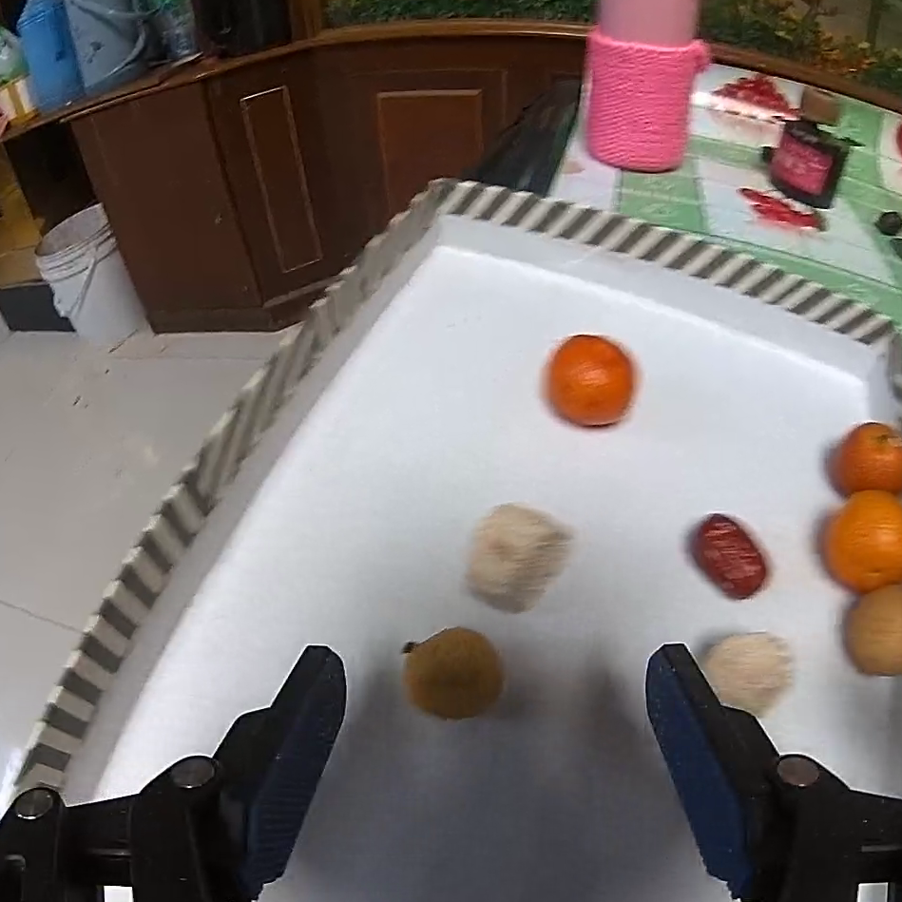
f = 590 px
Operator: If the brown round fruit at (454,671) and the pink-sleeved jar traded places, would the pink-sleeved jar then be on the left or right of the brown round fruit at (454,671) in the photo?
Robot: Left.
Operator: If the pink-sleeved jar were knocked directly away from the tan fruit at (887,628), would it slide toward the right or left edge of the picture?
Robot: Left.
Operator: Suppose a depth sensor's output is colored so far things are bright and near things are dark. Which of the red date or the pink-sleeved jar shows up brighter?
Robot: The pink-sleeved jar.
Operator: To check whether a tray fits between them, you run a ruler from the red date toward the brown round fruit at (454,671). Which way in the picture does it point, left or right?
Robot: Left.
